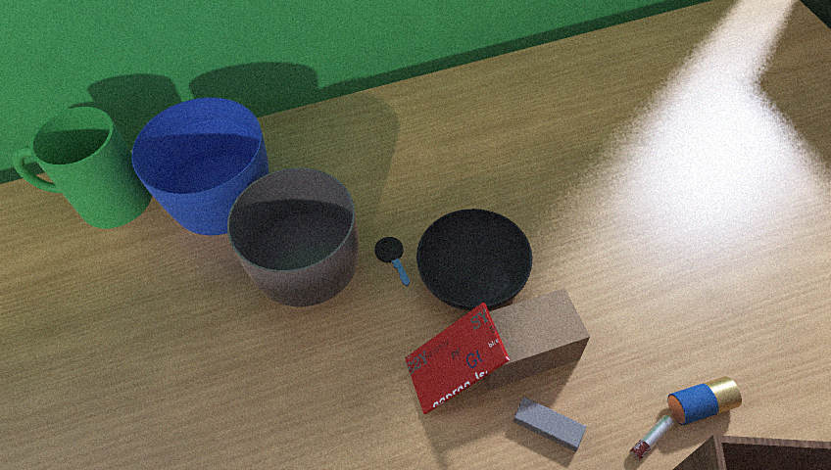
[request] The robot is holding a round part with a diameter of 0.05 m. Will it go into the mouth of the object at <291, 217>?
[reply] yes
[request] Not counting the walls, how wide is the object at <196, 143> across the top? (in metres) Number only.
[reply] 0.12
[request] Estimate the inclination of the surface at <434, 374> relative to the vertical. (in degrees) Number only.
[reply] 49
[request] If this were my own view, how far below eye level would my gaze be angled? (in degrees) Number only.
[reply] 56
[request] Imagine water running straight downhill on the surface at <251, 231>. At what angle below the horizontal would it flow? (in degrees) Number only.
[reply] 85
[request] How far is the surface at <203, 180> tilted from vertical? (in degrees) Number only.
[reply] 90
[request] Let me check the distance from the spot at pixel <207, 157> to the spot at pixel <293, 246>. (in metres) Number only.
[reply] 0.16
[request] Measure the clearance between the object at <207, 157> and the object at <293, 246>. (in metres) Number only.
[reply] 0.01
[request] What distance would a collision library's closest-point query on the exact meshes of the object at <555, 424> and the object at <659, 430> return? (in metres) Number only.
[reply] 0.04
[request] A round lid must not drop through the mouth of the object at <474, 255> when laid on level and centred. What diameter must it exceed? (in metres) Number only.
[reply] 0.10
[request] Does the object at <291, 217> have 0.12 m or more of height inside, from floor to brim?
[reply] no
